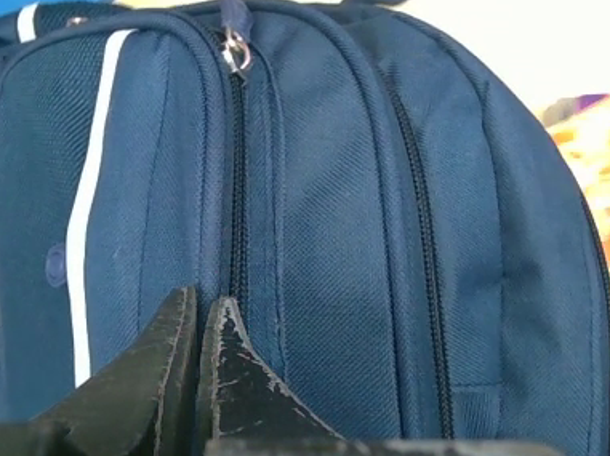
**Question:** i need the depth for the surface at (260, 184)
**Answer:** The distance between the lens and the surface at (260, 184) is 6.3 inches.

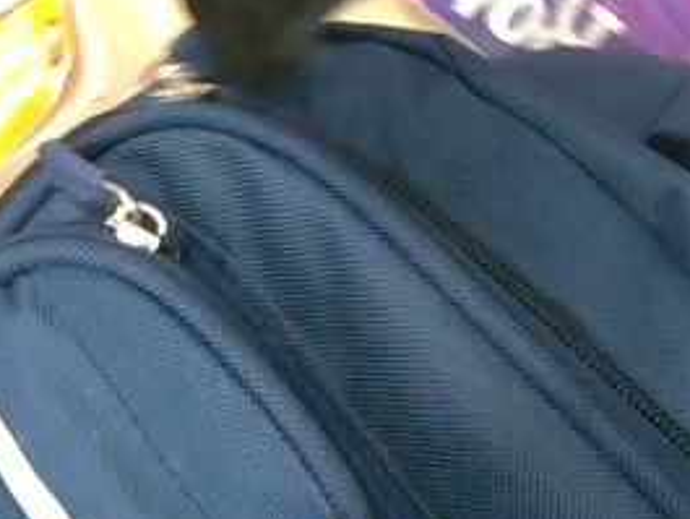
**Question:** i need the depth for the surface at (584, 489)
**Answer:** The distance between the lens and the surface at (584, 489) is 6.1 inches.

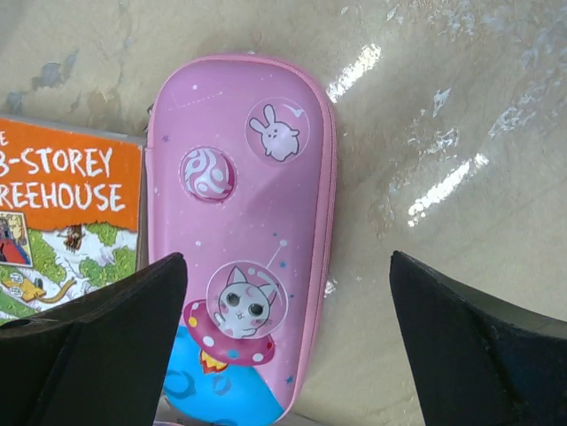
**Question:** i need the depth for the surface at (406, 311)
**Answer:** The distance between the lens and the surface at (406, 311) is 5.0 inches.

